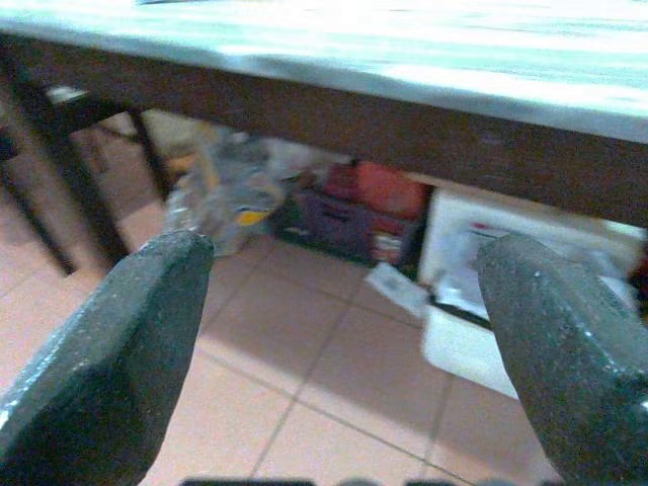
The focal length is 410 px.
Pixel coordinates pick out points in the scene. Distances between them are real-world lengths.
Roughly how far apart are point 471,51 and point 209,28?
0.693ft

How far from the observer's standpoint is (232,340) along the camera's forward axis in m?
0.928

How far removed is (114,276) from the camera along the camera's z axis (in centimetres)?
7.1

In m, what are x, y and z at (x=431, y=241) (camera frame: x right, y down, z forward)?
(0.239, 0.003, 0.920)

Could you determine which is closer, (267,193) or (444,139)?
(444,139)

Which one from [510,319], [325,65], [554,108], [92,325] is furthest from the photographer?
[325,65]

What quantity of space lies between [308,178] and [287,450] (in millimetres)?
620

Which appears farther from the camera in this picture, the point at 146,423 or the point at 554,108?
the point at 554,108

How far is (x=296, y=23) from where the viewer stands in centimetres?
33.7

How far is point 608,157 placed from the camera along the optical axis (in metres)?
0.259

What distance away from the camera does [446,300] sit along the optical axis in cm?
70.6

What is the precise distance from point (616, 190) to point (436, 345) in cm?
60.0

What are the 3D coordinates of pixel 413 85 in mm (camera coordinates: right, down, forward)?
(56, -98, 258)

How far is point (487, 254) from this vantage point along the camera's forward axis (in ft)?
0.315

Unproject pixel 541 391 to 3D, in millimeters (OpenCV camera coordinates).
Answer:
(39, 28, 75)

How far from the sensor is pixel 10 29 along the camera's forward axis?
0.415m

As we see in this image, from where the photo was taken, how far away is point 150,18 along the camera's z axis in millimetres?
366

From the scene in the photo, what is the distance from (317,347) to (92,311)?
2.880 feet

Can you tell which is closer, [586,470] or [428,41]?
[586,470]

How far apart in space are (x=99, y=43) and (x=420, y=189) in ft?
2.267

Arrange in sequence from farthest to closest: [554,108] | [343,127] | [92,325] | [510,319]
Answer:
[343,127], [554,108], [510,319], [92,325]

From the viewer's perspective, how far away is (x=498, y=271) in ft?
0.296

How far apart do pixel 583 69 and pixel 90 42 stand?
0.401 metres
